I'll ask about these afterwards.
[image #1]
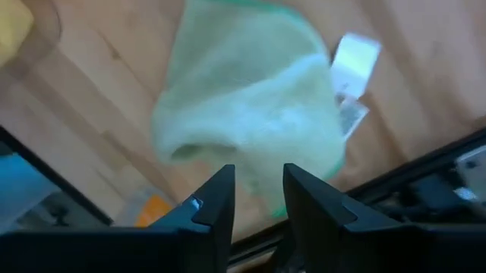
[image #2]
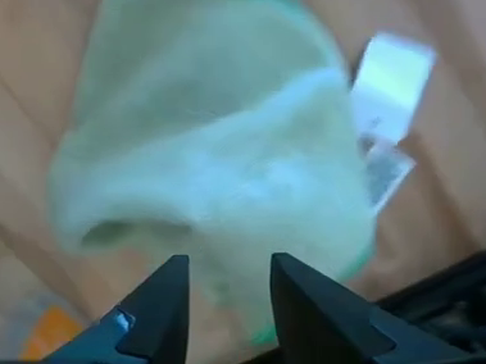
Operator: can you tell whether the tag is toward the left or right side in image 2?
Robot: right
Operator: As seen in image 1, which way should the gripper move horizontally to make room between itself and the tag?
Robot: left
